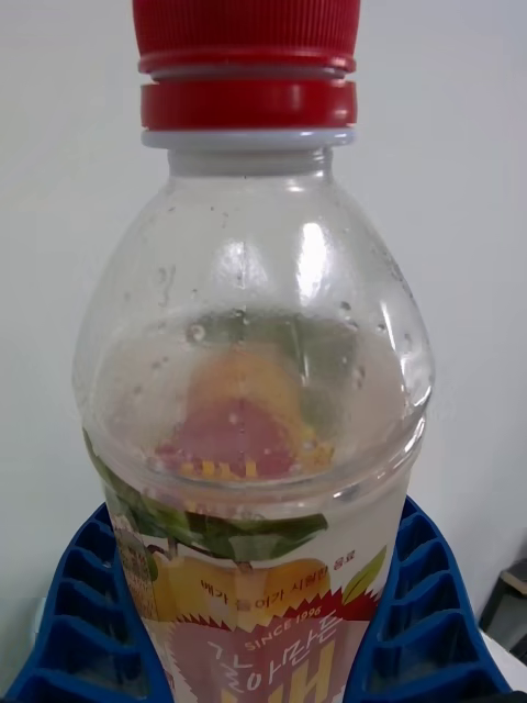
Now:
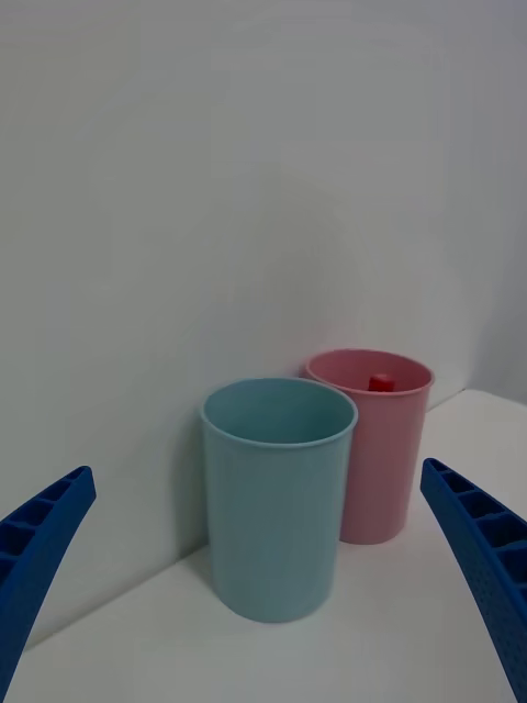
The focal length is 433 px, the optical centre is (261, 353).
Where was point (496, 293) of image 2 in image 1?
[478, 490]
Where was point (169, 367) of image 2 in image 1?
[40, 508]
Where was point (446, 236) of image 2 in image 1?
[445, 419]
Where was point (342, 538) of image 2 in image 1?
out of view
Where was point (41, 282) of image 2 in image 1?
out of view
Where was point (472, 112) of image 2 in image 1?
[504, 302]
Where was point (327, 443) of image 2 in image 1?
out of view
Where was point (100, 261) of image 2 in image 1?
out of view
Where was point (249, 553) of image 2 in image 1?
out of view
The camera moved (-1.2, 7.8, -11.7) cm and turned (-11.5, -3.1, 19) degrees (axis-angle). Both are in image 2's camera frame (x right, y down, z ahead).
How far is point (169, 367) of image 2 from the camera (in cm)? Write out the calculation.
Match in image 1: (40, 508)
Lens distortion: small
Corrected for the turn = (40, 508) rotated by (11.5, 3.1, -19) degrees = (124, 468)
Parallax in y = 468 - 367 = 101 px
Pixels from centre = 468 - 353 = 115 px
Depth = (focal length * move down - pixels from centre * move ahead) / parallax = (433 * 7.8 - 115 * (-11.7)) / 101 = (3377.4 - (-1345.5)) / 101 = 4722.9 / 101 = 46.8 cm
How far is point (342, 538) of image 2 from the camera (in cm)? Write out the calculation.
Match in image 1: out of view, so can't triangulate
Depth ~ 57.7 cm
